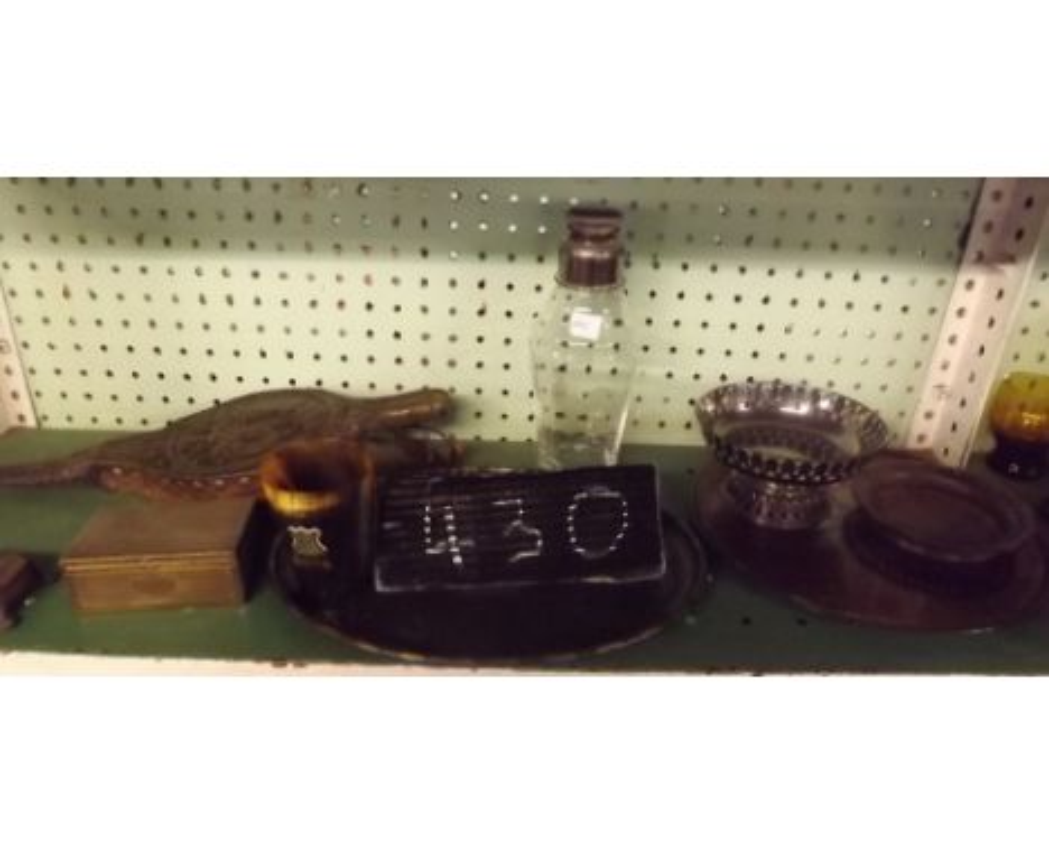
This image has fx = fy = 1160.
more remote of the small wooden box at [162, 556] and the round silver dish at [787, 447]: round silver dish
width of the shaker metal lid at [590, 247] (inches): 2.3
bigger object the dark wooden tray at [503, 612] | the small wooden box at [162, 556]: dark wooden tray
